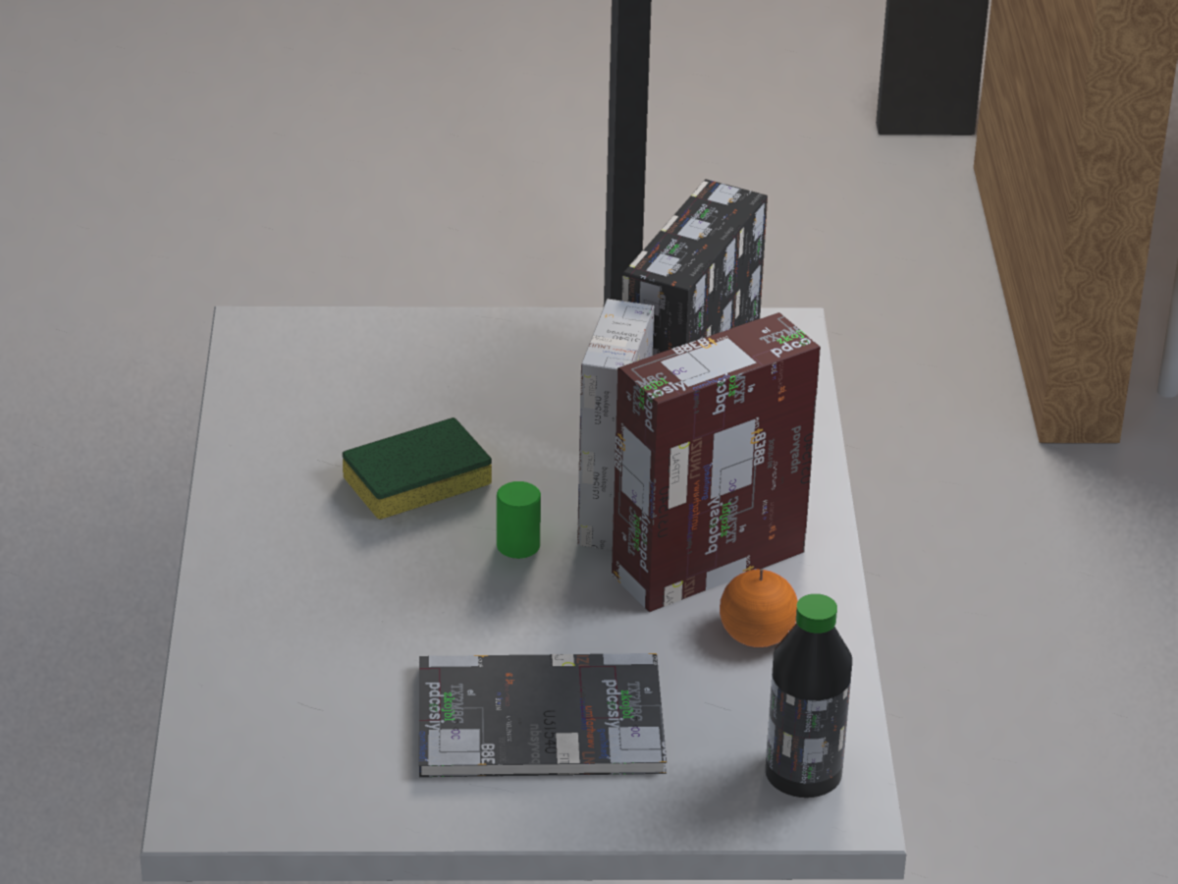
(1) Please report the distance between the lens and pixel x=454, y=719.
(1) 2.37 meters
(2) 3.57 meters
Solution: (1)
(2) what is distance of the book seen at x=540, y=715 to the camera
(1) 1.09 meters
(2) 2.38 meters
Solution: (2)
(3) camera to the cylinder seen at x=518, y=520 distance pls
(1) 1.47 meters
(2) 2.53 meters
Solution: (2)
